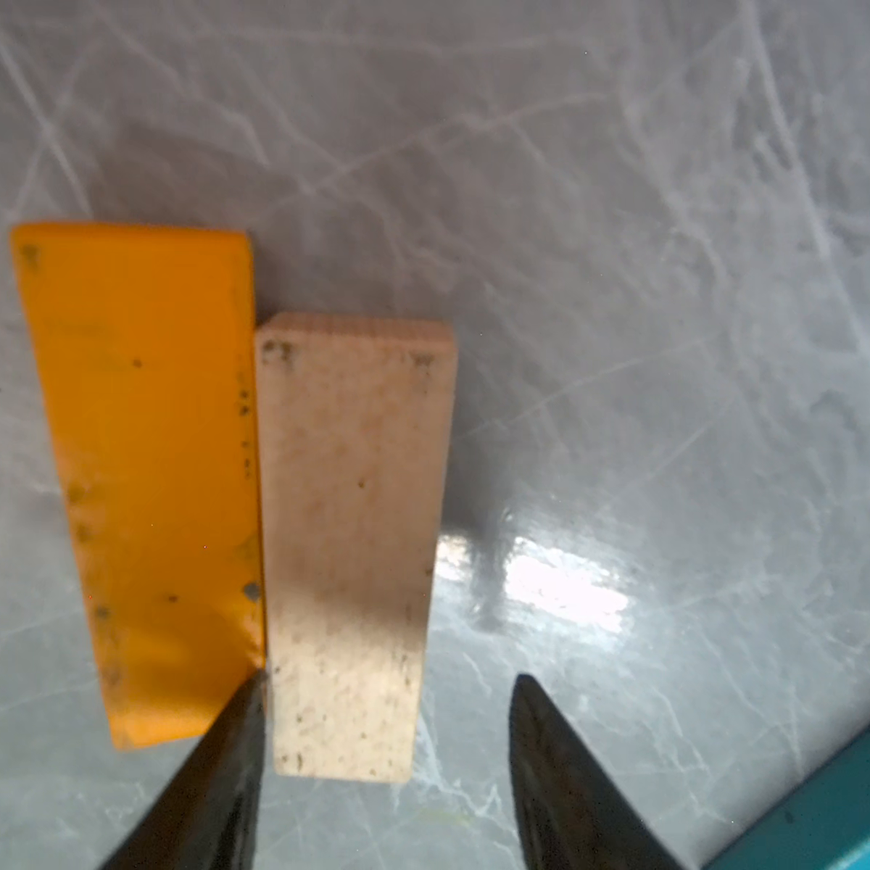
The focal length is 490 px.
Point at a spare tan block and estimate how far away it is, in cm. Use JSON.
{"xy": [352, 527], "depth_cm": 7.9}
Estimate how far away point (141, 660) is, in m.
0.087
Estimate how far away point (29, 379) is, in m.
0.086
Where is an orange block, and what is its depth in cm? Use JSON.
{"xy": [148, 466], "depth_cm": 7.5}
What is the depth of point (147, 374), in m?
0.070
